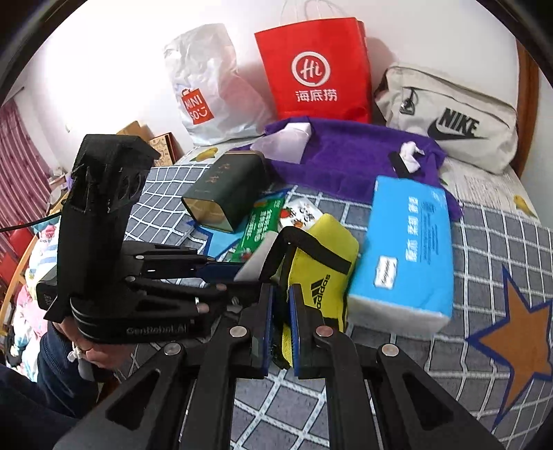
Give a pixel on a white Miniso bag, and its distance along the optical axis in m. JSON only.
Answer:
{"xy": [207, 89], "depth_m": 0.378}

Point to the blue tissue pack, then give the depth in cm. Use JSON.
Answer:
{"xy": [407, 248], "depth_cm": 15.2}

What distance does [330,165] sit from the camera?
0.342 meters

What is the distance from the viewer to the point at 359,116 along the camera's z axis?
39.2 centimetres

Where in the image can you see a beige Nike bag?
(448, 118)

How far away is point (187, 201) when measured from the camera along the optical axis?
27.8 centimetres

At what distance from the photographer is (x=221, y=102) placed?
404 millimetres

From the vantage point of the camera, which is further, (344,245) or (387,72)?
(387,72)

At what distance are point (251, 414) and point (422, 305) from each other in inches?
6.65

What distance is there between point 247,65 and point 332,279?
632mm

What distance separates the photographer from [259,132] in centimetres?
49.0

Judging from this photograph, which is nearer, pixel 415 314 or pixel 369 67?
pixel 415 314

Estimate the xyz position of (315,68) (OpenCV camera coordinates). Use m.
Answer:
(0.072, -0.351, 0.342)

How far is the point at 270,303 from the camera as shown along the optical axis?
99 mm

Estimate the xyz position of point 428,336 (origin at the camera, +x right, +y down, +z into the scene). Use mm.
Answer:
(133, 90, 141)

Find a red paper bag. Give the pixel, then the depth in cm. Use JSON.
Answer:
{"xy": [315, 68], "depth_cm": 34.3}

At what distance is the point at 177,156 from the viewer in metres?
0.843

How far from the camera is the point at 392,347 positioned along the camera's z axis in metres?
0.064

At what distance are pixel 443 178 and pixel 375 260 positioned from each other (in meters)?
0.267

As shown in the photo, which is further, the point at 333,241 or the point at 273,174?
the point at 273,174

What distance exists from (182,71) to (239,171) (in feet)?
1.146
